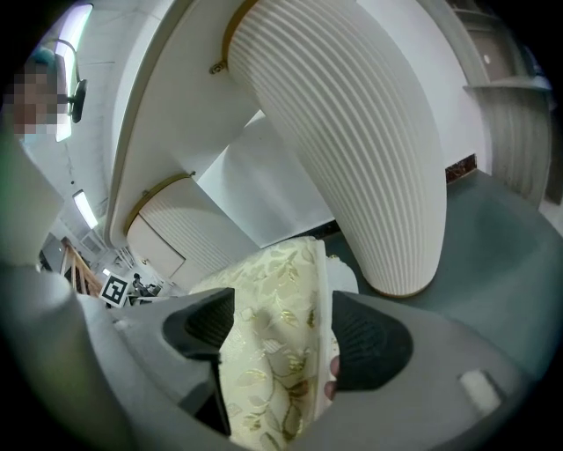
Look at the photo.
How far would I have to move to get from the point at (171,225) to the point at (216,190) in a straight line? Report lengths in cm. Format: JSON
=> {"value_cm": 47.6}
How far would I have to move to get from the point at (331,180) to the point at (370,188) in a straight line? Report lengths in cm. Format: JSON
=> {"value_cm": 6.8}
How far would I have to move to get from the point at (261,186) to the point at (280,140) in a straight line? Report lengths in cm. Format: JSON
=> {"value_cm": 25.4}
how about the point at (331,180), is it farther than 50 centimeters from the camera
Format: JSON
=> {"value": false}
